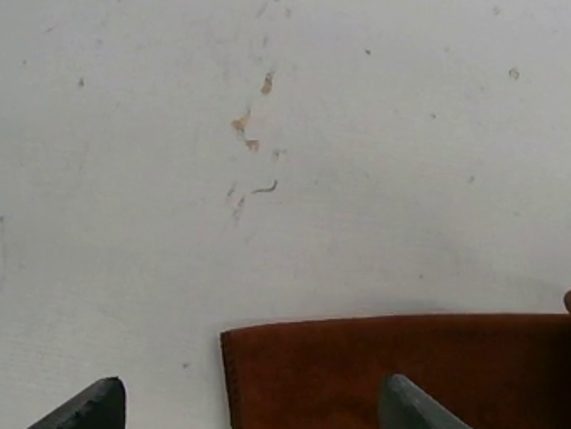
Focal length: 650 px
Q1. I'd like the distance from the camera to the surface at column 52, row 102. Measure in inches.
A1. approx. 14.7 inches

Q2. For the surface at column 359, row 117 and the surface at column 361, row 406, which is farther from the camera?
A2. the surface at column 359, row 117

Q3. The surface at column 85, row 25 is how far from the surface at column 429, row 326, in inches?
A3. approx. 10.4 inches

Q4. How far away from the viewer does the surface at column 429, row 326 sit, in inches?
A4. approx. 14.2 inches

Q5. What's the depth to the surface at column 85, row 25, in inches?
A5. approx. 15.4 inches

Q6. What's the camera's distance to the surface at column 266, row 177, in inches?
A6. approx. 14.9 inches

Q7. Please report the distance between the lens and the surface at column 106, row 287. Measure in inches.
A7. approx. 13.5 inches

